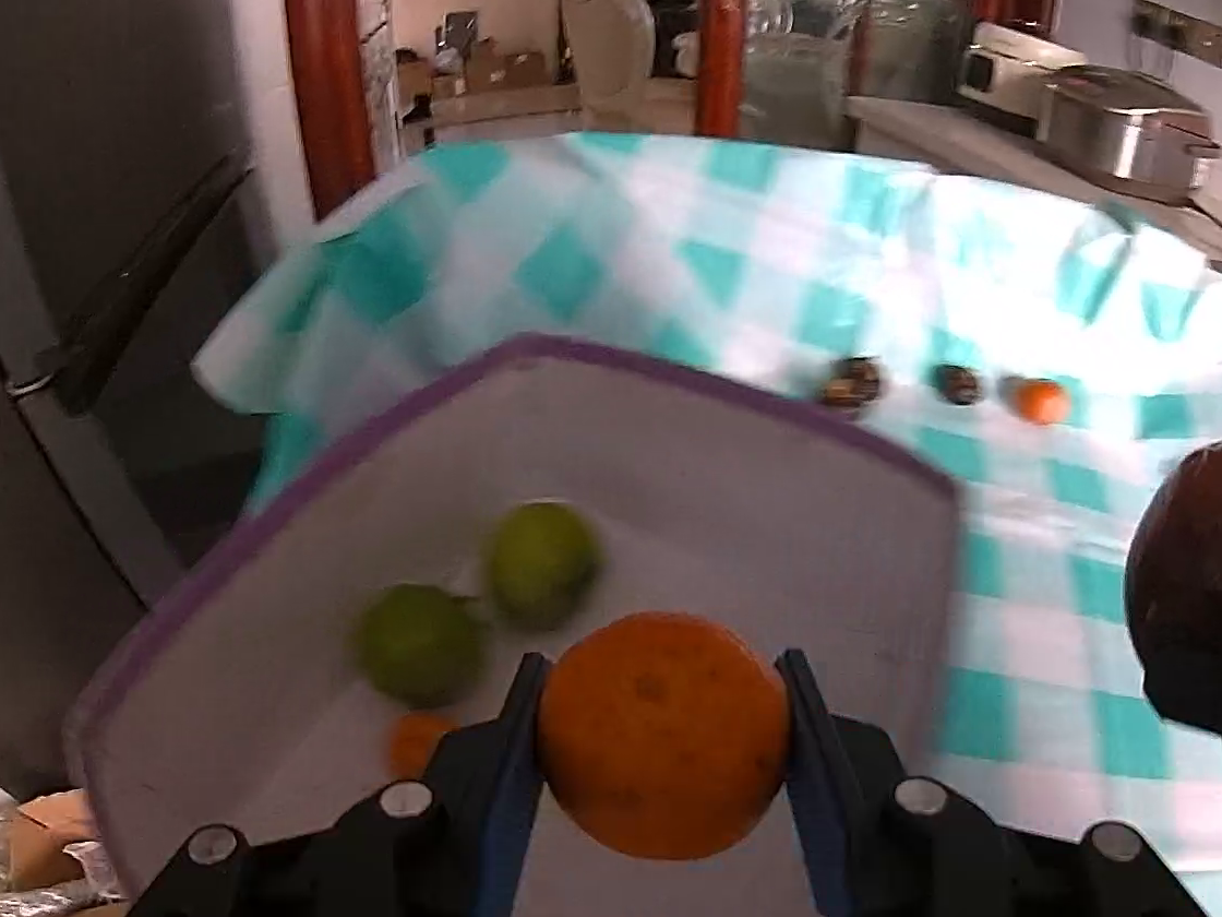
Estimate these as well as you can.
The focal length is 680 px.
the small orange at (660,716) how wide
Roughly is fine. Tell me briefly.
That'd be about 4 centimetres.

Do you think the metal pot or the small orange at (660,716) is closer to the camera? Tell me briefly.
That's the small orange.

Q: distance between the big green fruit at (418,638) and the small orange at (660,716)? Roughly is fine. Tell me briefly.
That's roughly 23 centimetres.

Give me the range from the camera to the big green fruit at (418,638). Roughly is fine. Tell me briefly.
Roughly 29 centimetres.

